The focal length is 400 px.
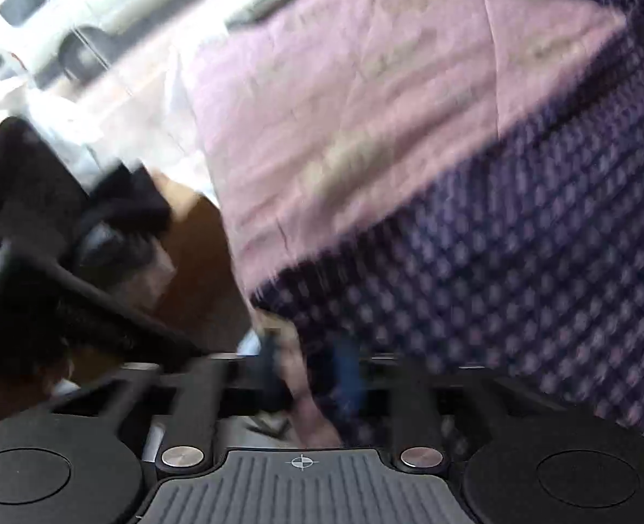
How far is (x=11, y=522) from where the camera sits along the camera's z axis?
0.036 metres

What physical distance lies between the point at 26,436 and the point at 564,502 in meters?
0.092

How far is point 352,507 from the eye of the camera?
0.050 m

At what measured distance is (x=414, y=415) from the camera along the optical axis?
0.241ft

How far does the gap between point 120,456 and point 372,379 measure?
5.8 centimetres

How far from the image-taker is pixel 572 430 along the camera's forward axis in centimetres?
6.2

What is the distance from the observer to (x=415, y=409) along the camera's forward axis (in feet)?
0.250

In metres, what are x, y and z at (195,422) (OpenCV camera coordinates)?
(-0.024, 0.030, 0.069)

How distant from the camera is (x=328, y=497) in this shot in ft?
0.170

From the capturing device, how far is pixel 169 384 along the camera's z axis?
84mm

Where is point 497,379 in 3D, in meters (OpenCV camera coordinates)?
(0.042, 0.027, 0.087)

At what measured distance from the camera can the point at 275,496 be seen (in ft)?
0.170

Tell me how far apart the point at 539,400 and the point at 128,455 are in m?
0.082

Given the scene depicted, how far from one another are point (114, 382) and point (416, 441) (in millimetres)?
66

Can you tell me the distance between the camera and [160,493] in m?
0.050

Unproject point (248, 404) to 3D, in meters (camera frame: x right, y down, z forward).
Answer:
(-0.017, 0.034, 0.091)

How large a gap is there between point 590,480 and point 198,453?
6.6 cm

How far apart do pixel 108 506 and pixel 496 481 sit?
0.058 m
